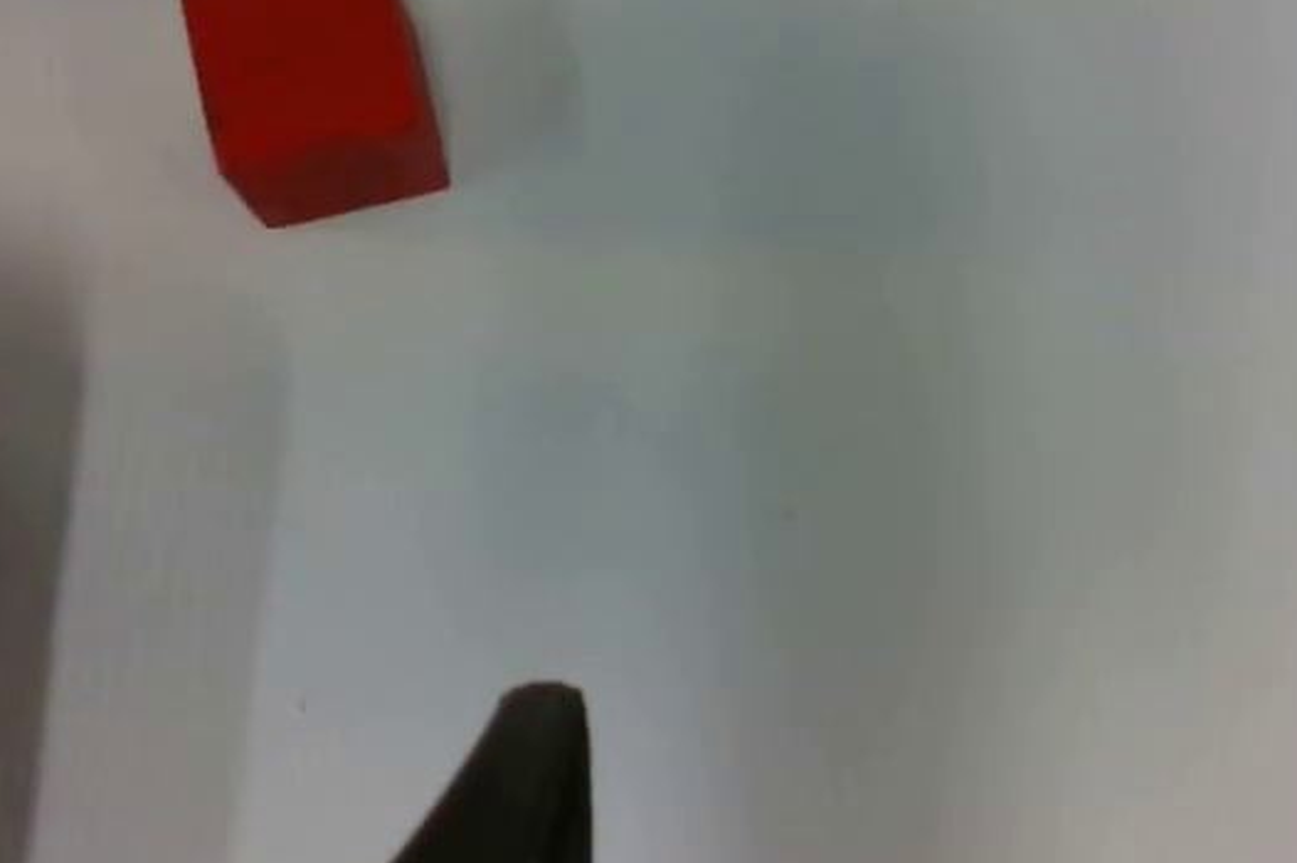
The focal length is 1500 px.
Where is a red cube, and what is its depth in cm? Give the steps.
Location: (302, 35)
Edges: (203, 106), (419, 56)
Span in pixels = sqrt((419 - 203)^2 + (106 - 56)^2) = 222 px
True span ≈ 5.0 cm
Distance = focal length * true span / span in pixels = 1500 * 5.0 / 222 = 33.8 cm
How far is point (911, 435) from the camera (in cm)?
37.5
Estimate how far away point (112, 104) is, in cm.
39.5
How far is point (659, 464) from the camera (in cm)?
37.4
